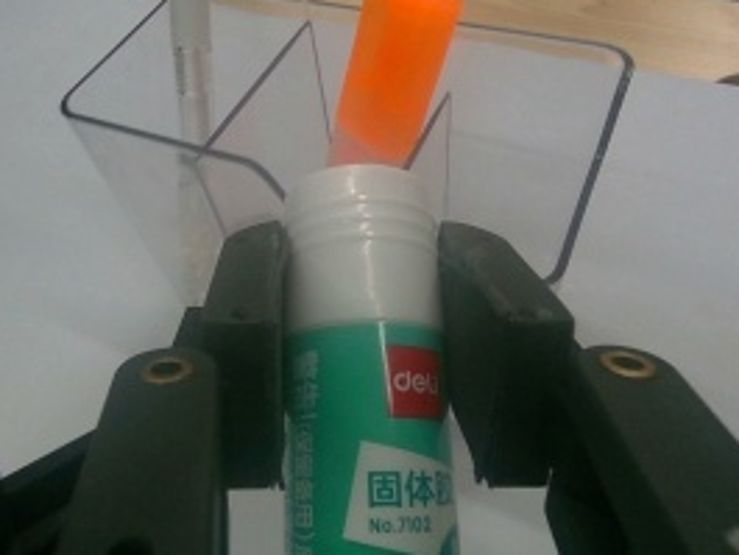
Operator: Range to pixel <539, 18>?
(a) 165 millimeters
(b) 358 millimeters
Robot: (b) 358 millimeters
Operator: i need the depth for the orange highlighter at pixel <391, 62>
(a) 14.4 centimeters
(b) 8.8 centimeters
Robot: (a) 14.4 centimeters
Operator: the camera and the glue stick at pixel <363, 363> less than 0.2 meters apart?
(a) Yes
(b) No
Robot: (a) Yes
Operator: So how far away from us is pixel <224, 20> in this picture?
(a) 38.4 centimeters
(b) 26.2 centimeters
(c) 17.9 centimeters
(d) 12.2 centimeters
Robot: (c) 17.9 centimeters
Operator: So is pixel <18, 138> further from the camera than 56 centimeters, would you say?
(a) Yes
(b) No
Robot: (b) No
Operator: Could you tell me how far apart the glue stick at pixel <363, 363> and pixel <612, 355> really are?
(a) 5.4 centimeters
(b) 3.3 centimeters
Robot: (b) 3.3 centimeters
